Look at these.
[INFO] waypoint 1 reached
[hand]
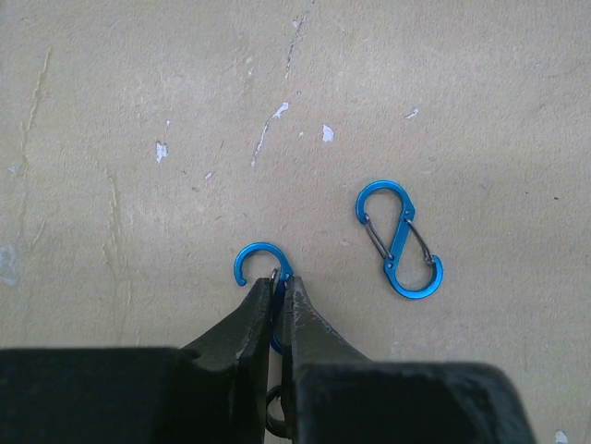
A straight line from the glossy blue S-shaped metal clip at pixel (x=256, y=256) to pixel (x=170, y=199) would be 4.4 cm long.
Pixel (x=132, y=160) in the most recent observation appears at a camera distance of 15.3 cm.
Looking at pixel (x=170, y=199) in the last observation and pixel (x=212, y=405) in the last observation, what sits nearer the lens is pixel (x=212, y=405) in the last observation.
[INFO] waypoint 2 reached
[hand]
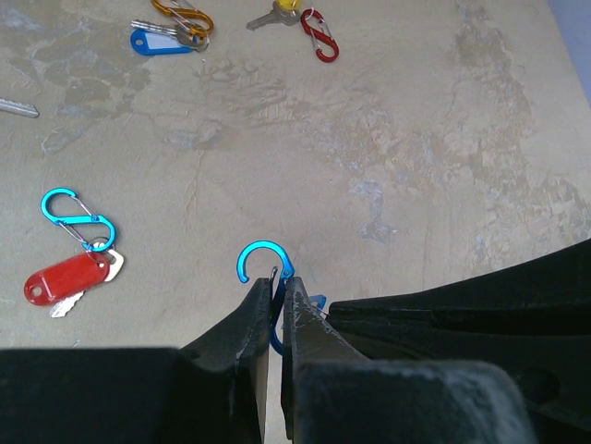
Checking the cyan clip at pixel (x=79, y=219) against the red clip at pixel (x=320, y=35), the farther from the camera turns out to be the red clip.
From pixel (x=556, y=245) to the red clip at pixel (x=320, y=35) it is 32.4 cm.
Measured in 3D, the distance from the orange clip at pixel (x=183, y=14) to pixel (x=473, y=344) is 30.5 cm.
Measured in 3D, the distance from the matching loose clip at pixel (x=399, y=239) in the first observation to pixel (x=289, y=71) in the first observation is 8.4 cm.
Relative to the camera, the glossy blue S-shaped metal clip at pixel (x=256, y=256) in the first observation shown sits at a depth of 15.3 cm.
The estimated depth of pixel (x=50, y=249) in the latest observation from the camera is 22.8 cm.
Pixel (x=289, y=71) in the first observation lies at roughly 15.1 cm from the camera.
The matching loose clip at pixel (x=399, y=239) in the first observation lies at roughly 14.7 cm from the camera.
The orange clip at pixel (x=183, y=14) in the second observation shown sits 28.1 cm from the camera.
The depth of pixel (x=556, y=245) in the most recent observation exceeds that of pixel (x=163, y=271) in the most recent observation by 13.1 cm.
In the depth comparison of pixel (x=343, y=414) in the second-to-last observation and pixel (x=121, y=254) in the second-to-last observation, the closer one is pixel (x=343, y=414) in the second-to-last observation.
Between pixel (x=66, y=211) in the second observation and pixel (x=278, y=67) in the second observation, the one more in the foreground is pixel (x=66, y=211) in the second observation.
